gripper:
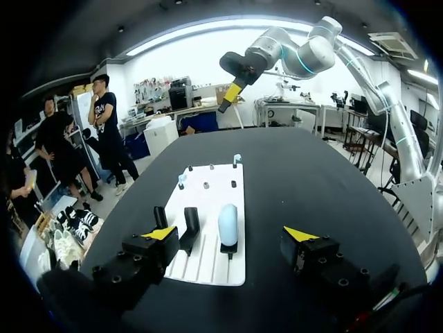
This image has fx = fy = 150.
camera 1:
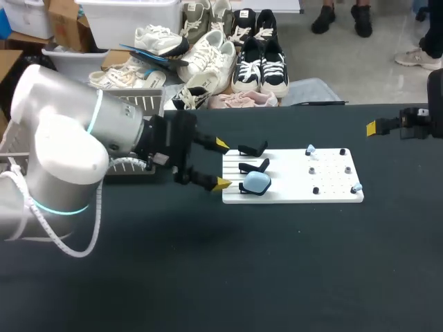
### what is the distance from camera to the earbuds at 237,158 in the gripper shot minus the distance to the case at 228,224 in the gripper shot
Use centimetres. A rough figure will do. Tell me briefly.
Something like 20cm.

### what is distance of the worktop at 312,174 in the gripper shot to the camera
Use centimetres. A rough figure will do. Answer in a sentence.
It's 33cm away.

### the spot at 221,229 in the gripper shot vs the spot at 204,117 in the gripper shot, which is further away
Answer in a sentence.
The spot at 204,117 in the gripper shot is deeper.

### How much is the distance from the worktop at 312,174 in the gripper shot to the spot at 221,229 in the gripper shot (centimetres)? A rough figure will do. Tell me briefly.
Estimated: 28cm.

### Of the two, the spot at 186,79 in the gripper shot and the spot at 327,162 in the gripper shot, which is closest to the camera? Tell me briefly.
Should be the spot at 327,162 in the gripper shot.

